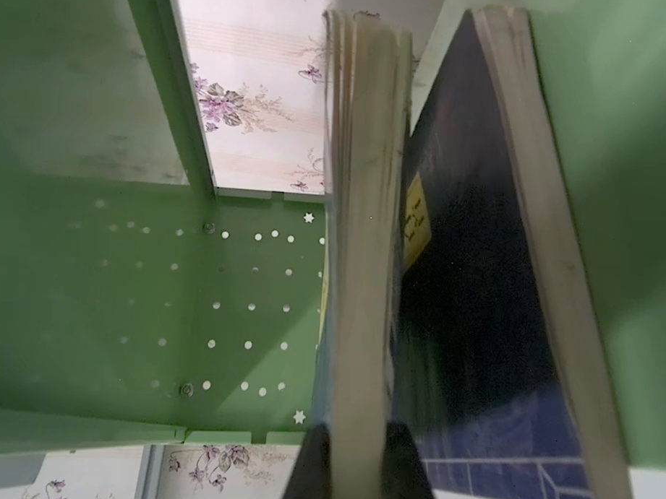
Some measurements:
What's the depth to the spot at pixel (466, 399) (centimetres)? 16.4 centimetres
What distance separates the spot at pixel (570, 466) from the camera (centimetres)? 11.0 centimetres
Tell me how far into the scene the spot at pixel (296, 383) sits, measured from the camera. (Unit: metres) 0.423 metres
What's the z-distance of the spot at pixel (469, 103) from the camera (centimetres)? 14.9 centimetres
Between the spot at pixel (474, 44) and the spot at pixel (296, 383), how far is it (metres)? 0.332 metres
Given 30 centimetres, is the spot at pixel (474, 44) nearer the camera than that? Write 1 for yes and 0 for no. 1
